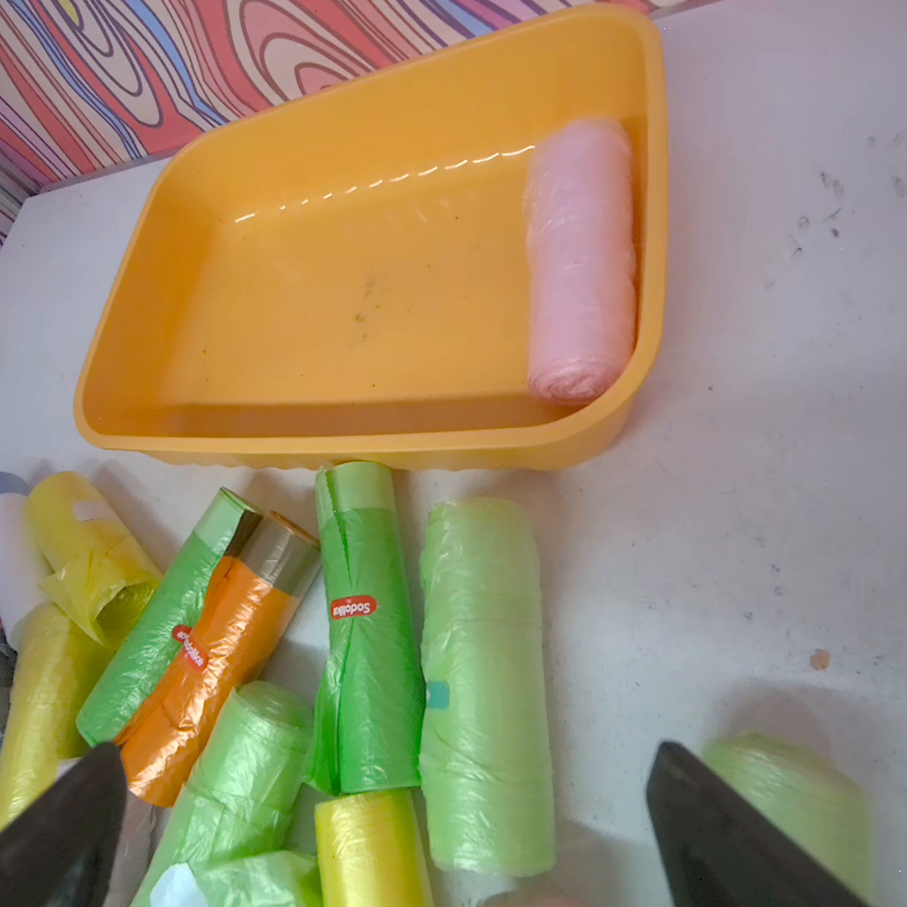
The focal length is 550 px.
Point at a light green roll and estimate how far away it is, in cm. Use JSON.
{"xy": [484, 725], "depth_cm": 21.8}
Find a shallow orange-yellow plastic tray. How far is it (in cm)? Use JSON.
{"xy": [316, 321], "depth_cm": 40.0}
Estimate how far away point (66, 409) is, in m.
0.495
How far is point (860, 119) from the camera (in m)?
0.292
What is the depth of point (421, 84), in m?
0.353
